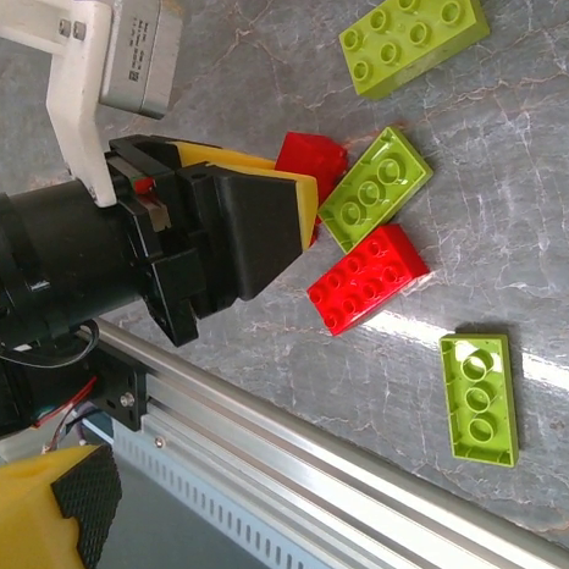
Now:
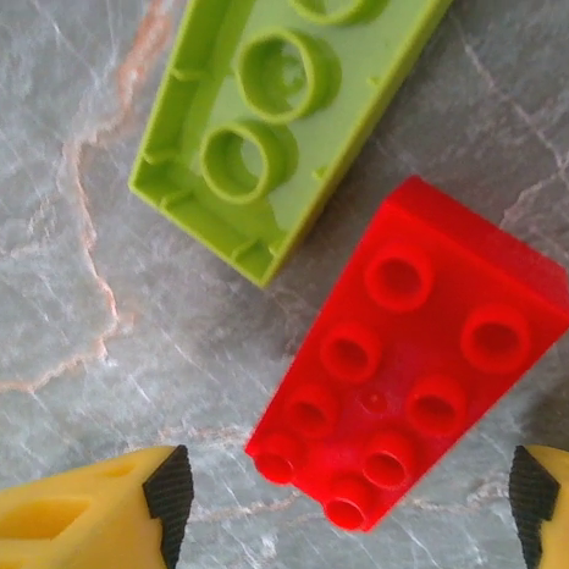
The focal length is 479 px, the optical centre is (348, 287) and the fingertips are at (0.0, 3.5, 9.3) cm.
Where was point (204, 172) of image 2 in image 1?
[341, 214]
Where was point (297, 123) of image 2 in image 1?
[369, 207]
